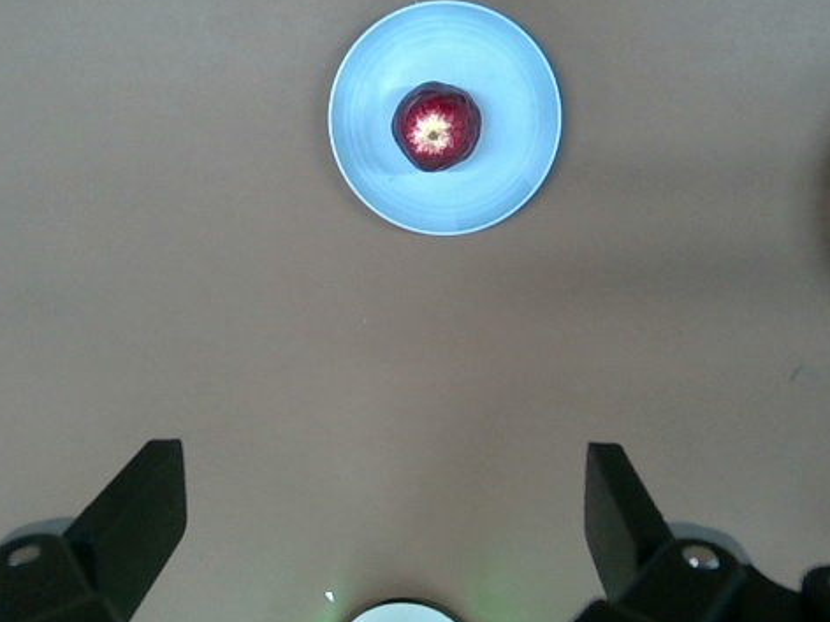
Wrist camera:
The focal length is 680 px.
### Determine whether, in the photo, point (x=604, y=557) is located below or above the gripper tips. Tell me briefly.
In the photo, point (x=604, y=557) is below the gripper tips.

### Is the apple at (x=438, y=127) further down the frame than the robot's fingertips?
No.

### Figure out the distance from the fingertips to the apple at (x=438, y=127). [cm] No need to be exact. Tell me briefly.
The distance separating the apple at (x=438, y=127) from the fingertips is 38 centimetres.

